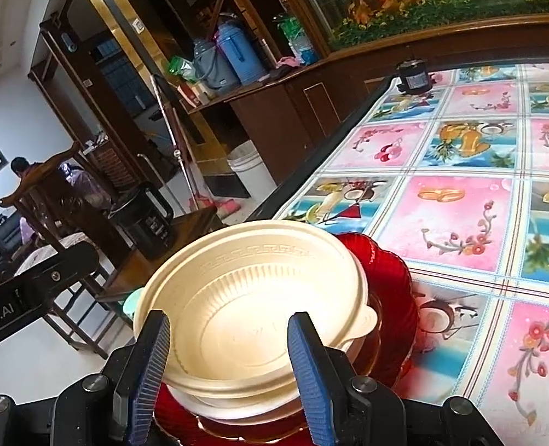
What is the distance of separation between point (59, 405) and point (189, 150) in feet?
7.726

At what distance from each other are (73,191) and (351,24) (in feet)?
4.535

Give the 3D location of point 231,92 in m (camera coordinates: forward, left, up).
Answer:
(1.768, 0.220, 0.728)

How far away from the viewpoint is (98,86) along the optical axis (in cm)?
319.0

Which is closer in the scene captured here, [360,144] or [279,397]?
[279,397]

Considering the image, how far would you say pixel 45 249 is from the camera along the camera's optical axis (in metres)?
1.563

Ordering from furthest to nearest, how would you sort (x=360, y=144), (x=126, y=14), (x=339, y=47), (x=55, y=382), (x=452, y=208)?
(x=126, y=14)
(x=55, y=382)
(x=339, y=47)
(x=360, y=144)
(x=452, y=208)

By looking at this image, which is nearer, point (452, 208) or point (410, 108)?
point (452, 208)

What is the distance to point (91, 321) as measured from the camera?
1.818 meters

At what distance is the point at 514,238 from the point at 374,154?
25.5 centimetres

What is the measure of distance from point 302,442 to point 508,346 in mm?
145

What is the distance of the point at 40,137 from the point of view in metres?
3.873

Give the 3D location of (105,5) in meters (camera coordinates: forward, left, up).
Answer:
(1.804, 1.122, 1.574)

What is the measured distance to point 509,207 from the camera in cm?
26.1

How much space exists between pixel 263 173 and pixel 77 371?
162.8 cm

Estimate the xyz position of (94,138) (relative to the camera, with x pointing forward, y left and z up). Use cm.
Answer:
(408.0, 244.1, 120.4)

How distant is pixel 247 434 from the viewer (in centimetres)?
17.4

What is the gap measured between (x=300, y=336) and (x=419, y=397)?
5.32 inches

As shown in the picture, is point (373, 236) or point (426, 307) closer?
point (426, 307)

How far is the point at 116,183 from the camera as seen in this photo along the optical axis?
155.42 inches

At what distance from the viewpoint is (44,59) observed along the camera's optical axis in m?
3.400

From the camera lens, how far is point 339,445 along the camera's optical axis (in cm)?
6.2

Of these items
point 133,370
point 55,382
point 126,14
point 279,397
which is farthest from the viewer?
point 126,14
